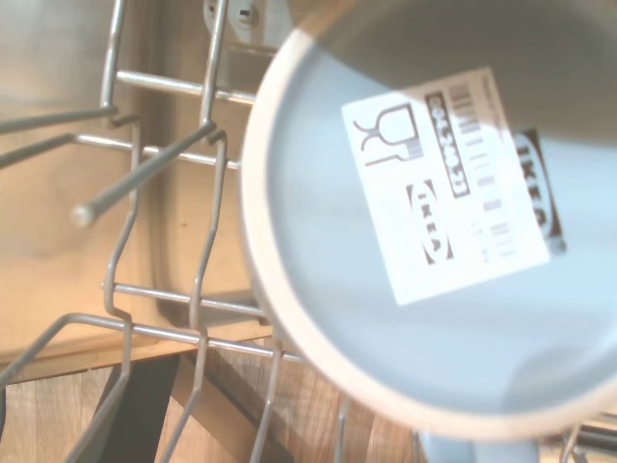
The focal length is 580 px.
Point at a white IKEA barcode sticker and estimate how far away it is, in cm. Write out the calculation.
Position in the image: (434, 149)
Endpoints: (416, 87), (474, 283)
Size in the image = sqrt((474 - 416)**2 + (283 - 87)**2) = 204 px
Actual size ~ 3.3 cm
Depth = focal length * actual size / size in the image = 580 * 3.3 / 204 = 9.4 cm
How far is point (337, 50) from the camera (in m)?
0.093
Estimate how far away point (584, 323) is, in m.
0.093
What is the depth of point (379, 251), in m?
0.094
